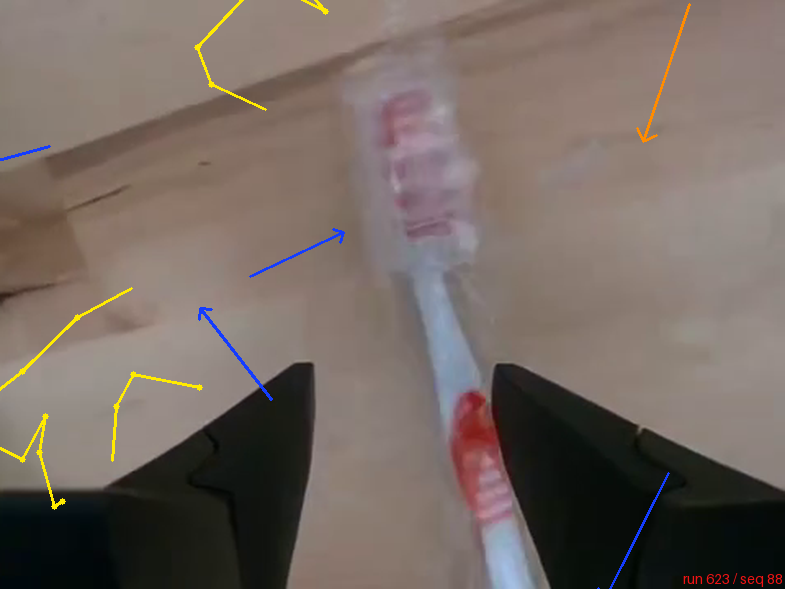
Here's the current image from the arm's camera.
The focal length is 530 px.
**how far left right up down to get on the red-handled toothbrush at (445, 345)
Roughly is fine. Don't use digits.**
Right: one centimetre, up: zero centimetres

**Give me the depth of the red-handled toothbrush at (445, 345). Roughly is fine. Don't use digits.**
Thirteen centimetres

